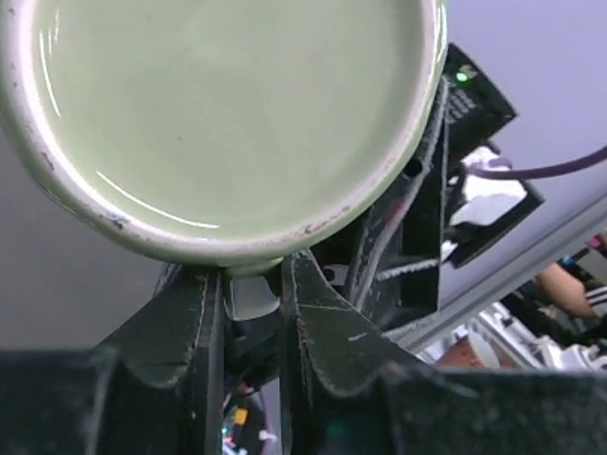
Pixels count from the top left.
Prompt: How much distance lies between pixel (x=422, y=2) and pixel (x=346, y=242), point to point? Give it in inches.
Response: 7.2 in

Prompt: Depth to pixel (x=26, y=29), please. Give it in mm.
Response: 84 mm

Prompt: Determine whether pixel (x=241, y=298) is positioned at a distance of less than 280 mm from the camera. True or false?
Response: true

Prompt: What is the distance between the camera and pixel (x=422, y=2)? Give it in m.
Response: 0.099 m

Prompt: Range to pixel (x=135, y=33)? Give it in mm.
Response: 89 mm

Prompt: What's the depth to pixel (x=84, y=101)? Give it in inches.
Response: 3.6 in

